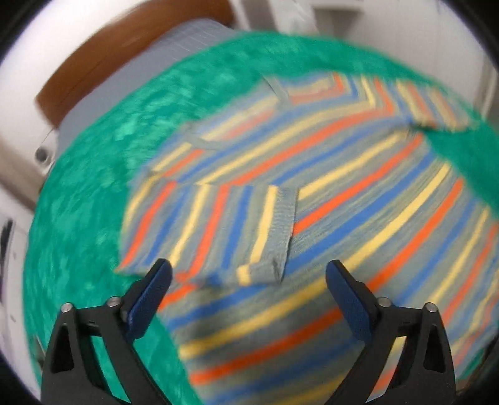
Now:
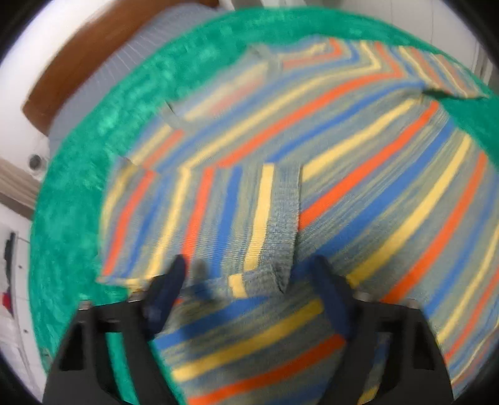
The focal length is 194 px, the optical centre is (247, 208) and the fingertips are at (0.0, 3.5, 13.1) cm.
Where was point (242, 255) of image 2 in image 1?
[249, 252]
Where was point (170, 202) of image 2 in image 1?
[190, 208]
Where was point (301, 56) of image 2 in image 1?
[307, 92]
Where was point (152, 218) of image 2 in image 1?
[173, 220]
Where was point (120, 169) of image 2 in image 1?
[146, 176]
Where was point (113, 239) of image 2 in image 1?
[135, 234]
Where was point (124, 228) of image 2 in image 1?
[147, 226]
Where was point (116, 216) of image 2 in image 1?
[140, 216]
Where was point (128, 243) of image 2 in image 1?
[150, 238]
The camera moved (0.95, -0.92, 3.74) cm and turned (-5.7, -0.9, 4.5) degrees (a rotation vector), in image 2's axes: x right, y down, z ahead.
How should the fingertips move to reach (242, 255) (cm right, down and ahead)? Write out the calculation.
In image 1: (249, 252)
Lens distortion: small
Without the rotation = (249, 252) rotated by (5.7, 0.9, -4.5) degrees = (255, 232)
Parallax in y = 232 - 255 = -23 px
Pixels from centre = 232 - 208 = 24 px
Depth = (focal length × move down - pixels from centre × move ahead) / parallax = (194 × (-0.92) - 24 × 3.74) / (-23) = (-178.48 - 89.76) / (-23) = -268.24 / (-23) = 11.7 cm
Right of the camera = (x - centre x) × depth / focal length = (242 - 247) × 11.7 / 194 = -0.3 cm
Down from the camera = (y - centre y) × depth / focal length = (255 - 208) × 11.7 / 194 = 2.8 cm
From the fingertips = (right, down, depth) - fingertips = (-0.3, 2.8, 11.7) - (0.0, 3.5, 13.1) = (-0.3, -0.7, -1.4) cm
Between the fingers? yes
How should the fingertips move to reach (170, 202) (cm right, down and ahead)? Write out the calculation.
In image 1: (190, 208)
Lens distortion: too large to triangulate
Depth by eye ≈ 15.5 cm
Right of the camera ≈ -6.5 cm
Down from the camera ≈ -0.5 cm
From the fingertips = (right, down, depth) - fingertips = (-6.5, -0.5, 15.5) - (0.0, 3.5, 13.1) = (-6.5, -4.0, 2.4) cm
Between the fingers? no
